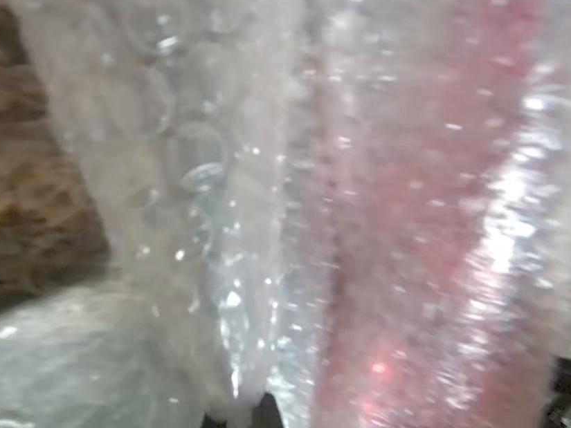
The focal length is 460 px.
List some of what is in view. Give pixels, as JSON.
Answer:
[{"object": "bubble wrap", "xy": [155, 30]}]

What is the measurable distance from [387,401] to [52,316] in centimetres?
10.9

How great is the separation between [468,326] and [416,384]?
2.7 cm

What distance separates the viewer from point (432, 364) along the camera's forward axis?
152 millimetres

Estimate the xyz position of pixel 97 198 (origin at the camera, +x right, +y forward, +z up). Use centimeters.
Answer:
(-4.2, 10.0, 0.3)

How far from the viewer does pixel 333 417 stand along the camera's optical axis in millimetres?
175

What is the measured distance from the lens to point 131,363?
124 mm

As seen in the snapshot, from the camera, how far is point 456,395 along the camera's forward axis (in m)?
0.155

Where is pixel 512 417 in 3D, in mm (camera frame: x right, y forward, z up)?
(68, 159, -57)

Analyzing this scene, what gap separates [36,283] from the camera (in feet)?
0.322

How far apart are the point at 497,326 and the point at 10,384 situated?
127 millimetres

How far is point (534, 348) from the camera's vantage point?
5.82 inches

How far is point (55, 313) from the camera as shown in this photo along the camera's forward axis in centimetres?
10.4

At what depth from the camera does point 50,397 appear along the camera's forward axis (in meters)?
0.112
